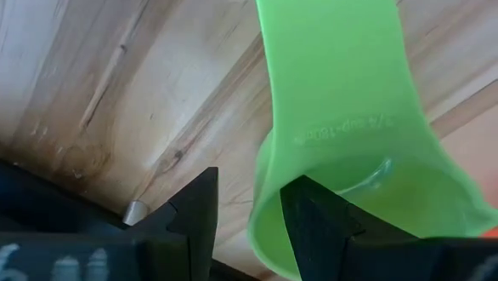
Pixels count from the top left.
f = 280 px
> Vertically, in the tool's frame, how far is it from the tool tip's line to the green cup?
Down: 0.3 centimetres
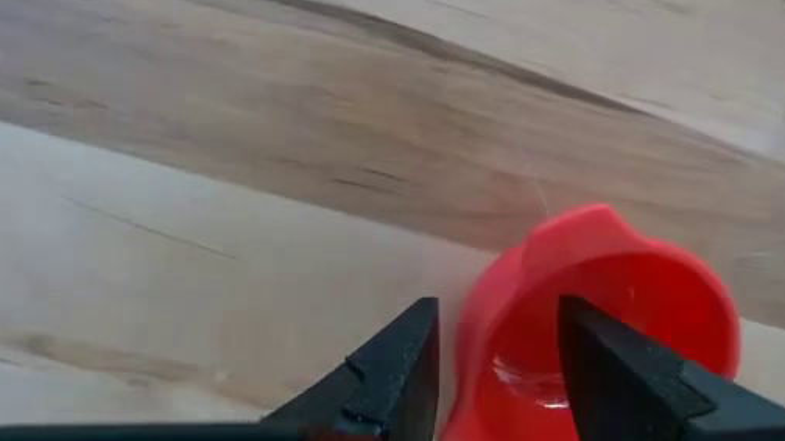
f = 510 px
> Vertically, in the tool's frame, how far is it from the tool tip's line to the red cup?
Down: 2.1 centimetres
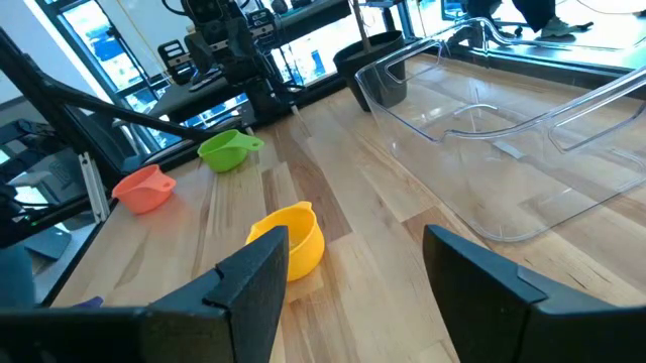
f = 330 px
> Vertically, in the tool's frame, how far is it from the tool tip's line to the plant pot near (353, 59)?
Up: 5.7 centimetres
